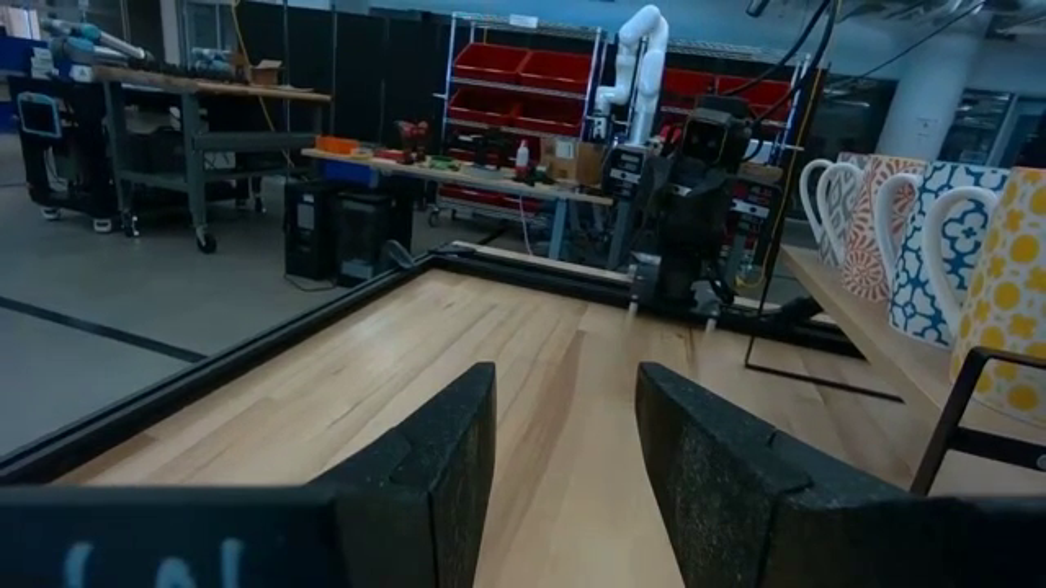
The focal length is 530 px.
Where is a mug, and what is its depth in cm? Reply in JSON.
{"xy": [917, 317], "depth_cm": 32.9}
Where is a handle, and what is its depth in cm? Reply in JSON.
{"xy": [986, 196], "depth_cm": 26.5}
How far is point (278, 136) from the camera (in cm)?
375.2
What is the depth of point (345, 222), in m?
3.261
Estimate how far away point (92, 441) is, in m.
0.340
